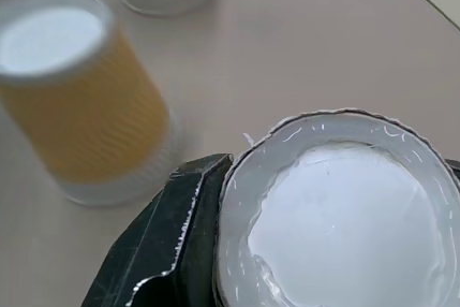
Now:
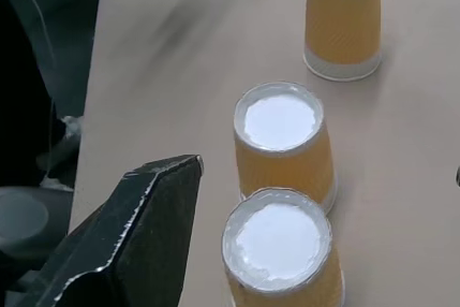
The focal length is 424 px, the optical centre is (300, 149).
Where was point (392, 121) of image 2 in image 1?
[236, 48]
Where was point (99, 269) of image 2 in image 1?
on the gripper
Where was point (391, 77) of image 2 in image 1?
[228, 3]
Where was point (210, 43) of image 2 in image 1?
out of view
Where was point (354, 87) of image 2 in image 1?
[184, 20]
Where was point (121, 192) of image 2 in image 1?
on the gripper
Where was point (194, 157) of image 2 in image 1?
on the gripper
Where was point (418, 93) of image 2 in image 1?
[261, 15]
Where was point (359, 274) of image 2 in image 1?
hidden
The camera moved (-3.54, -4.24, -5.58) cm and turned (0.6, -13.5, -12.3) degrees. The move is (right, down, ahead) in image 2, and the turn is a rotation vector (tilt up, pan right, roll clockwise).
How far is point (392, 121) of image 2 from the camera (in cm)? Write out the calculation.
Same point in image 1: (236, 48)
Lens distortion: small
With the camera's turn undone = (236, 48) rotated by (-0.6, 13.5, 12.3) degrees = (358, 52)
Parallax in y = 52 - 121 = -69 px
Pixels from centre = 52 - 149 = -97 px
Depth = (focal length · move down - pixels from centre · move ahead) / parallax = (424 · (-4.24) - (-97) · (-5.58)) / (-69) = (-1797.76 - 541.26) / (-69) = -2339.02 / (-69) = 33.9 cm
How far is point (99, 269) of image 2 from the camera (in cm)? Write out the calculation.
Same point in image 1: it moves with the camera, so can't triangulate
Estimated depth ≈ 5.7 cm
